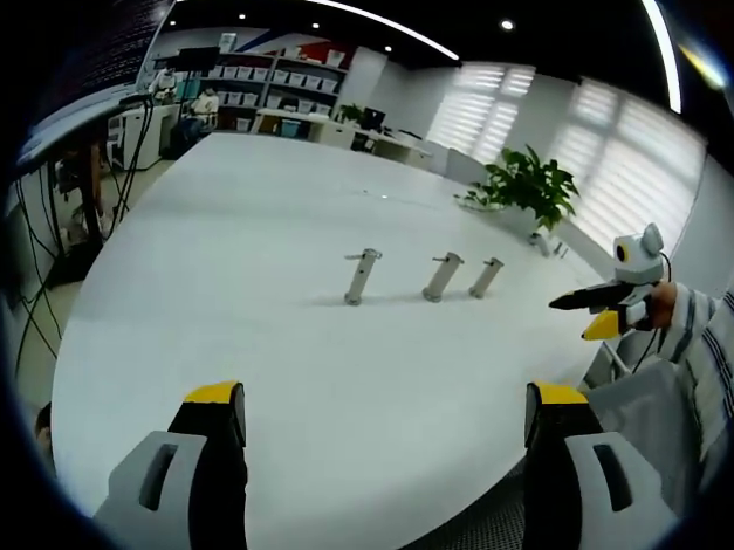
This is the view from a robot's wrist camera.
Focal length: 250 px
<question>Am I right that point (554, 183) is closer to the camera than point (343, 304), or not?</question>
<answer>No</answer>
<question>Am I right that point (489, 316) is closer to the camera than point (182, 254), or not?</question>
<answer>No</answer>
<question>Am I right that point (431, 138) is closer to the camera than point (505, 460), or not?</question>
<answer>No</answer>
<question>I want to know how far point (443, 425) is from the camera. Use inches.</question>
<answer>6.8 inches</answer>
